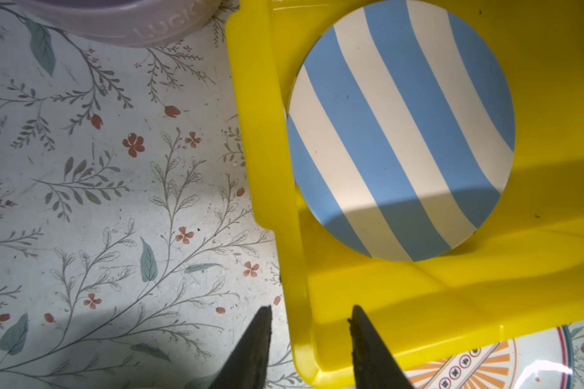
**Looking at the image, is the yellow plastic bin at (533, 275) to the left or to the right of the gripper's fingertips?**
right

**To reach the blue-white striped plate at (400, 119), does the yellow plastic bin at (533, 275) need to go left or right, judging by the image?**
left

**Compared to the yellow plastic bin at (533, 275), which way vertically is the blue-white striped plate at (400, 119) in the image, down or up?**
up

